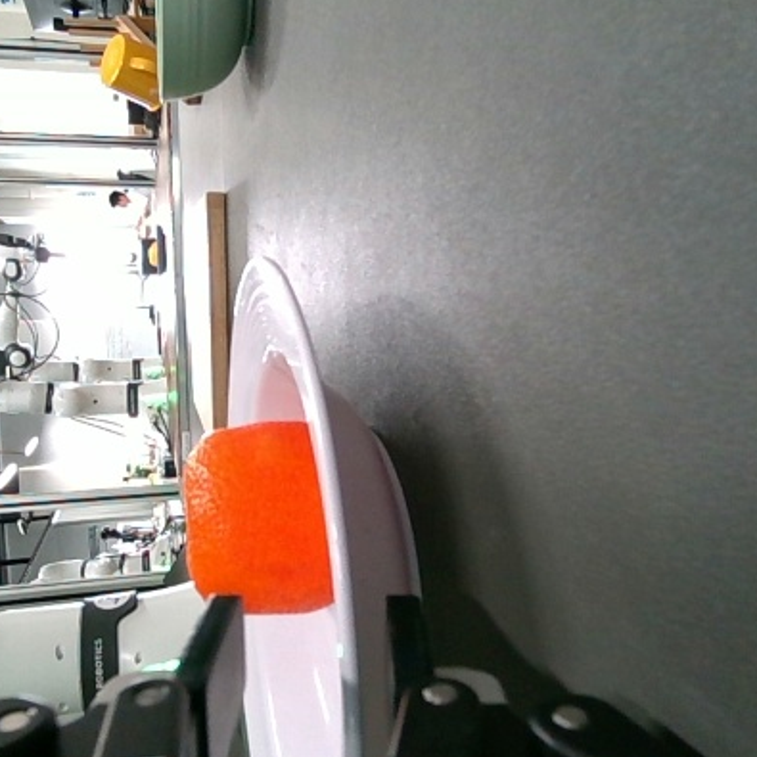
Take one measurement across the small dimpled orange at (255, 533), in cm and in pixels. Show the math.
True size ≈ 5.7 cm
Opposite edges: (243, 426), (264, 611)
Size in pixels = √((264 - 243)² + (611 - 426)²) = 186 px
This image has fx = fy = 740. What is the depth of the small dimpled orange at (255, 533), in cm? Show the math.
Distance from the camera = focal length × true size / size in pixels = 740 × 5.7 / 186 = 22.7 cm
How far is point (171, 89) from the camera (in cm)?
47.0
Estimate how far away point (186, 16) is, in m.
0.430
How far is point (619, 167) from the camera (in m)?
0.112
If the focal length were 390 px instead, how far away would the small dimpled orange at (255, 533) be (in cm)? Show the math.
Distance from the camera = focal length × true size / size in pixels = 390 × 5.7 / 186 = 12.0 cm
